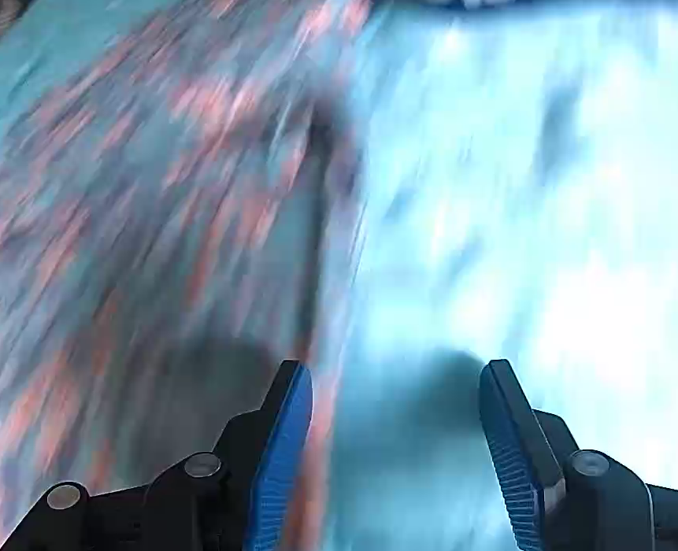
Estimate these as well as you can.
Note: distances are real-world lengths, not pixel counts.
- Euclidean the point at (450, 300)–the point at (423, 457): 1.9 in.
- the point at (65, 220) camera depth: 10.5 in.
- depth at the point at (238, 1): 12.5 in.
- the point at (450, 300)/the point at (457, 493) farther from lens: The point at (450, 300).
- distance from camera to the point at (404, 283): 6.0 in.
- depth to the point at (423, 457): 4.9 in.
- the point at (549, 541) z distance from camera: 2.6 in.
